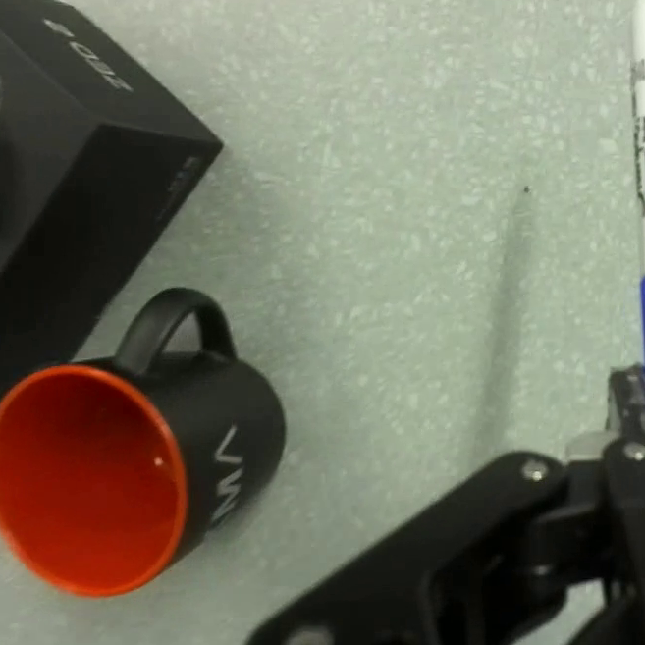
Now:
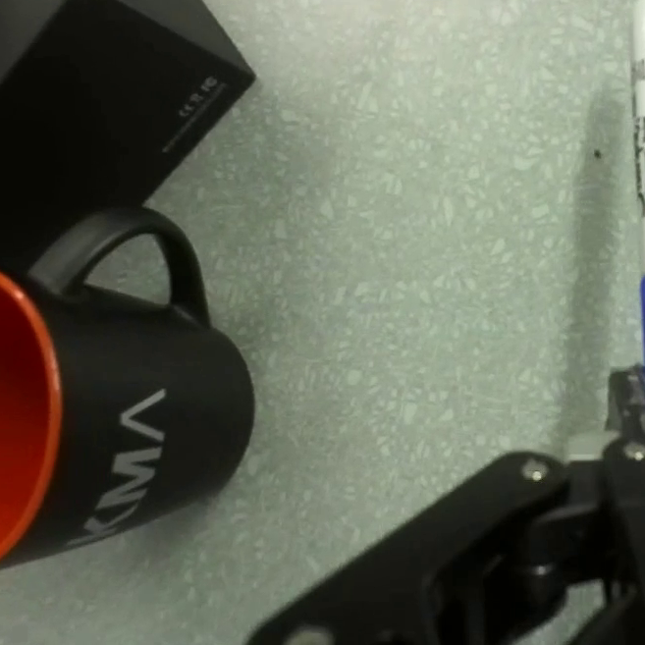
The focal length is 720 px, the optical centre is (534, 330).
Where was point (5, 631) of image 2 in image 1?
[105, 620]
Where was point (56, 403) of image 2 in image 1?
[177, 458]
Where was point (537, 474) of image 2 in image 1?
on the gripper
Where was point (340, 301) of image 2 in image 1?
[340, 323]
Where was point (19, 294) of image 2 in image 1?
[117, 381]
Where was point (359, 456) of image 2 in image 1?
[380, 439]
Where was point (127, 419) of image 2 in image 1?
[219, 455]
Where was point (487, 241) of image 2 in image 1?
[452, 264]
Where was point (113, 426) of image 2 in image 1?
[212, 462]
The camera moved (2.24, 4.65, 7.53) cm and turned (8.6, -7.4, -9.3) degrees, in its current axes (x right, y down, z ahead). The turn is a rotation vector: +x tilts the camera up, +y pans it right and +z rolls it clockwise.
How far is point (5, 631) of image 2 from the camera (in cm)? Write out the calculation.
In image 1: (105, 620)
Lens distortion: small
Without the rotation = (105, 620) rotated by (-8.6, 7.4, 9.3) degrees = (151, 660)
Disparity in x = 151 - 5 = 146 px
Pixels from centre = 151 - 534 = -383 px
Depth = (focal length × move right - pixels from centre × move ahead) / disparity = (720 × 2.24 - (-383) × 7.53) / 146 = (1612.8 - (-2883.99)) / 146 = 4496.79 / 146 = 30.8 cm
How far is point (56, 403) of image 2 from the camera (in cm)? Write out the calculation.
In image 1: (177, 458)
Lens distortion: small
Without the rotation = (177, 458) rotated by (-8.6, 7.4, 9.3) degrees = (253, 511)
Disparity in x = 253 - 56 = 197 px
Pixels from centre = 253 - 534 = -281 px
Depth = (focal length × move right - pixels from centre × move ahead) / disparity = (720 × 2.24 - (-281) × 7.53) / 197 = (1612.8 - (-2115.93)) / 197 = 3728.73 / 197 = 18.9 cm
